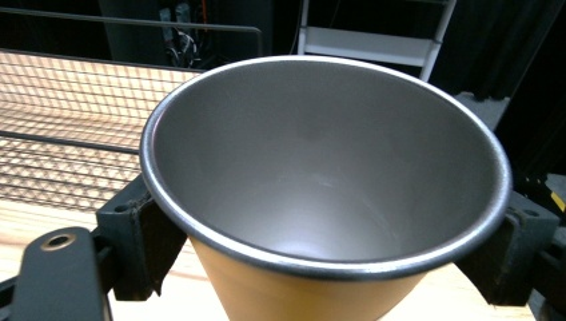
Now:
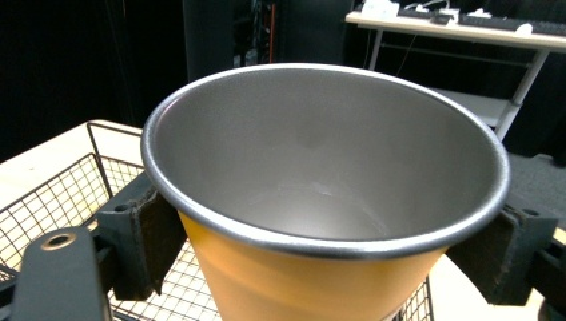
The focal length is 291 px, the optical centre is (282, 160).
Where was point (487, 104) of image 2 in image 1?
[415, 45]
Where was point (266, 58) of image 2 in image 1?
[199, 12]
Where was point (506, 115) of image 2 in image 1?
[430, 53]
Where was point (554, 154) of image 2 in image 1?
[475, 90]
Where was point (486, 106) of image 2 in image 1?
[414, 47]
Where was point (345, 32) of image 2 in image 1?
out of view
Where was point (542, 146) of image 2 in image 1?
[464, 82]
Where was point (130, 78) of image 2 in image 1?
[41, 34]
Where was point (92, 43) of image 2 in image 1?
out of view
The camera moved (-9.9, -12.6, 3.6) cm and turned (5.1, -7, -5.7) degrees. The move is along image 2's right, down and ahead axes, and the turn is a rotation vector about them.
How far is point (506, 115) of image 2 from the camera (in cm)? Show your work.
In image 1: (430, 53)
Lens distortion: small
Without the rotation = (430, 53) rotated by (-5.1, 7, 5.7) degrees = (482, 92)
Parallax in x = 482 - 506 = -24 px
Pixels from centre = 482 - 282 = 200 px
Depth = (focal length * move right - pixels from centre * move ahead) / parallax = (291 * (-9.9) - 200 * 3.6) / (-24) = (-2880.9 - 720) / (-24) = -3600.9 / (-24) = 150.0 cm
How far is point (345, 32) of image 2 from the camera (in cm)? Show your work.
In image 1: out of view, so can't triangulate
Depth by eye: about 133.6 cm
